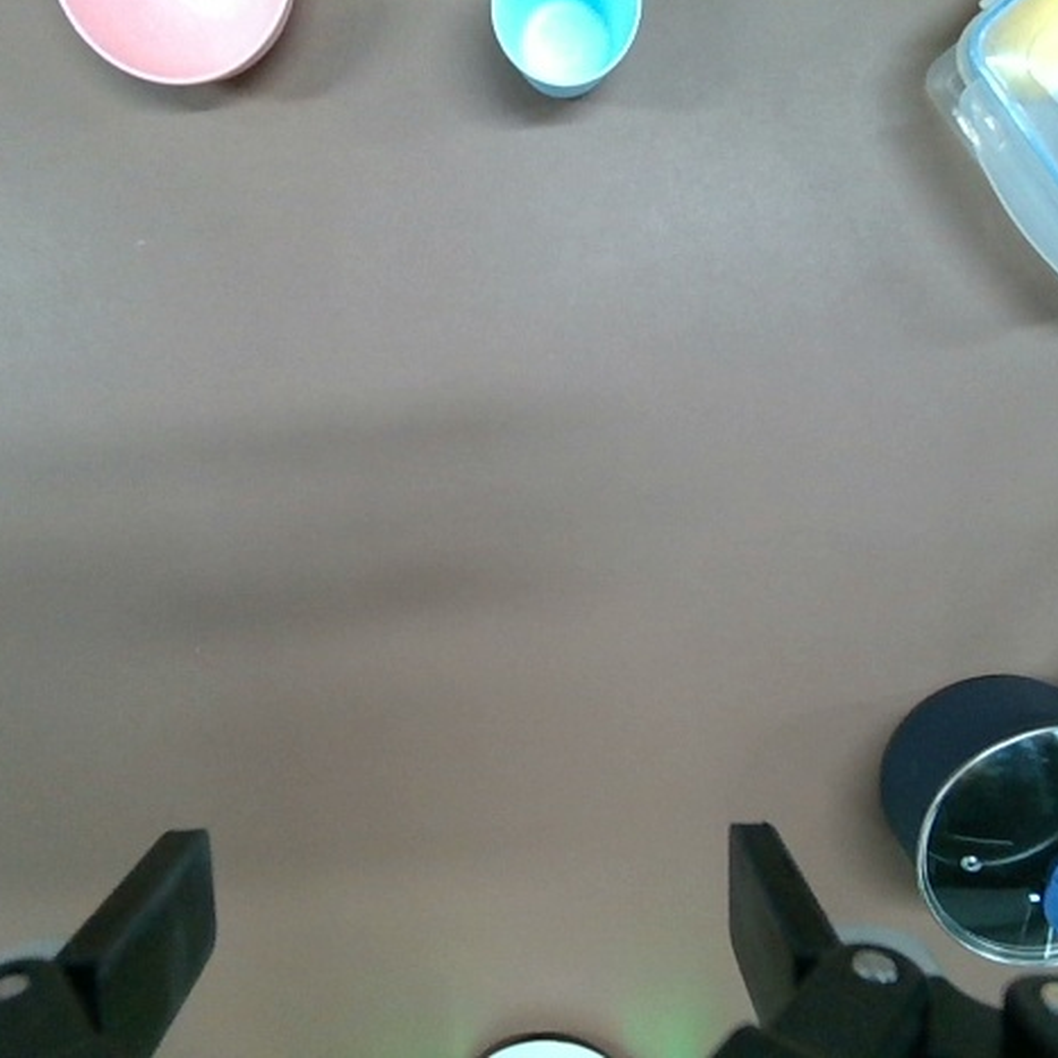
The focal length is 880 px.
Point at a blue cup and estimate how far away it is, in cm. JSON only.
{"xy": [565, 26], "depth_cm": 50.1}
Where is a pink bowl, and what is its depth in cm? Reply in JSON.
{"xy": [161, 26], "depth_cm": 50.7}
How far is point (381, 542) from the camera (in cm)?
59.6
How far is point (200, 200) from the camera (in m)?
0.546
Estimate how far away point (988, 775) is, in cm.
54.3
